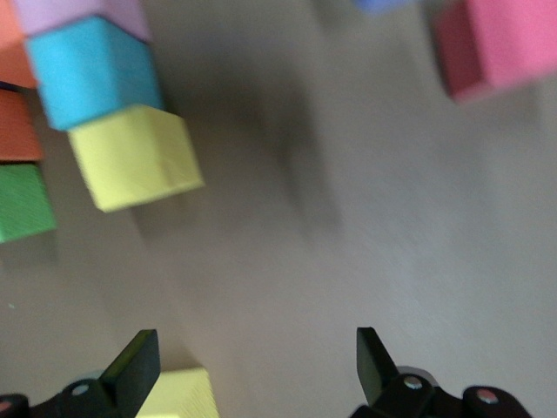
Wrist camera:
- If you edit the photo so the deep pink block at (498, 43) and the yellow block at (134, 152) trade places, would the yellow block at (134, 152) then be on the left or right of the deep pink block at (498, 43)?
Options: right | left
- right
- If the yellow block at (134, 152) were packed so it is in the same image column as the deep pink block at (498, 43), would that mean pushing it right?
Options: no | yes
- yes
- Which side edge of the image is the red block at (20, 145) not close to, left or right?
Options: left | right
- right
- If this photo were turned upside down, which would then appear lower in it: the deep pink block at (498, 43) or the yellow block at (134, 152)?
Options: the deep pink block | the yellow block
- the deep pink block
- Suppose a leash fixed at the camera lets a toy go as far as the deep pink block at (498, 43) at most. Could the toy get to the red block at (20, 145)?
Options: no | yes
- no
